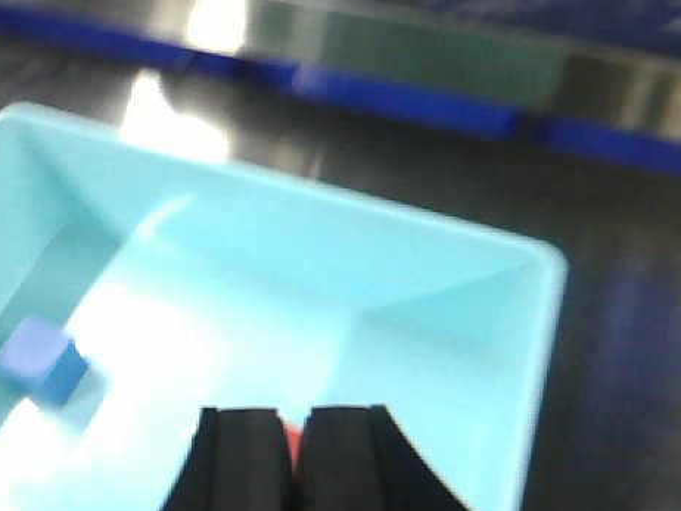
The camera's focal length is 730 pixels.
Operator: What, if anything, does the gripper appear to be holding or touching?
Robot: Apparently a small red object, mostly hidden
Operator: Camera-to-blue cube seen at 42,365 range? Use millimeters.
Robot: Around 379 mm
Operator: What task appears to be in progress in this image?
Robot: Picking or placing small objects
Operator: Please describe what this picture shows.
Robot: A blurry close-up shows dark gripper fingers over a light blue, shallow bin containing a small blue cube, with a small red object partly visible between the fingers and a dark surface beyond the bin.
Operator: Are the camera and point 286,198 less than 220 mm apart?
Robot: No
